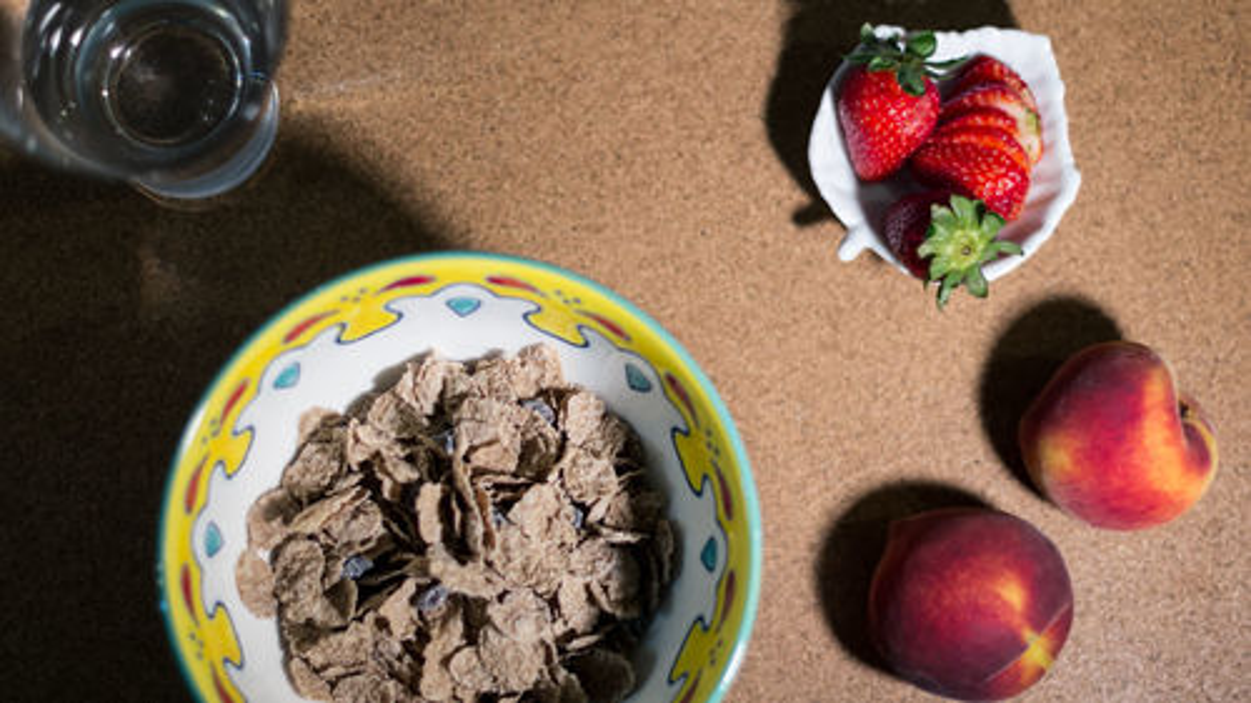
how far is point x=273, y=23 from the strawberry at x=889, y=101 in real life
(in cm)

22 cm

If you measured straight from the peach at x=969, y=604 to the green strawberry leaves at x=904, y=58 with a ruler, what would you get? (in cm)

19 cm

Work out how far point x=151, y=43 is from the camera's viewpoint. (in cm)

55 cm

